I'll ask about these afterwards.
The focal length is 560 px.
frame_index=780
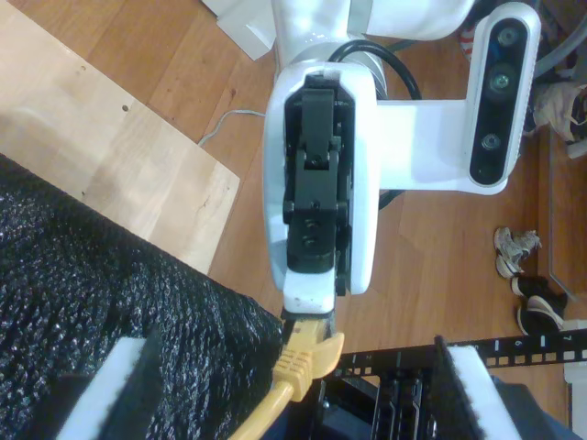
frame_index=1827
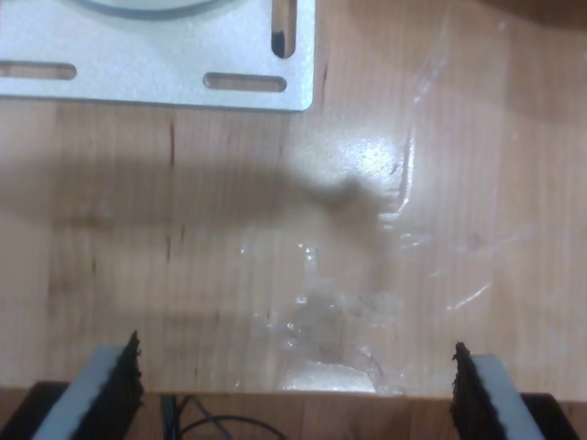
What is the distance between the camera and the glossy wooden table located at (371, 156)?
Roughly 0.22 metres.

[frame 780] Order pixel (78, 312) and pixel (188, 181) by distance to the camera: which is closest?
Pixel (78, 312).

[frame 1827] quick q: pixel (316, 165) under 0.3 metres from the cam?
Yes.

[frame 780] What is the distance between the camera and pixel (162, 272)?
Roughly 0.55 metres.

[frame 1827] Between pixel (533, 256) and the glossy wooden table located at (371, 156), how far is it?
Roughly 0.08 metres.

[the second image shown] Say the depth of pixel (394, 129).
Roughly 0.22 metres.

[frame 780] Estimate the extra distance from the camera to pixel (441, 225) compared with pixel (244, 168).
Roughly 0.70 metres.

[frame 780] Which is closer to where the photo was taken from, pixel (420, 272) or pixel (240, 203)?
Pixel (240, 203).

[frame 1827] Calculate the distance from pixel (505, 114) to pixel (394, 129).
Roughly 0.05 metres.

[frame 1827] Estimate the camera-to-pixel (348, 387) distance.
Roughly 0.22 metres.

